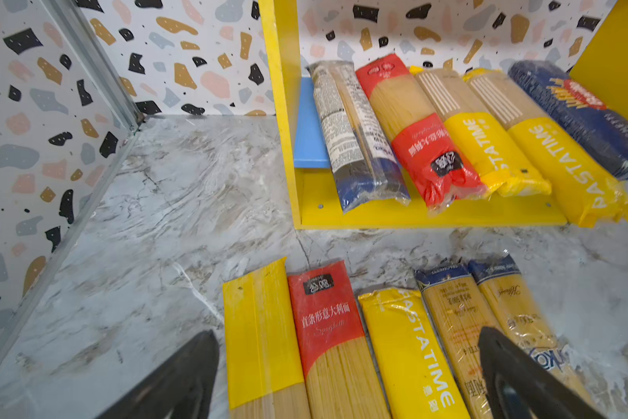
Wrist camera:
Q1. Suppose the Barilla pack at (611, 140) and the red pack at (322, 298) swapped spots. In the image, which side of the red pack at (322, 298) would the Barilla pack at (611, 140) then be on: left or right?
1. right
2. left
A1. 2.

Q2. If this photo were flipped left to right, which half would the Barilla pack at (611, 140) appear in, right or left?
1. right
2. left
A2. 2.

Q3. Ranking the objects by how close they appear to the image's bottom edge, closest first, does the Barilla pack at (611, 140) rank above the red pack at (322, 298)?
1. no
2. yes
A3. 1.

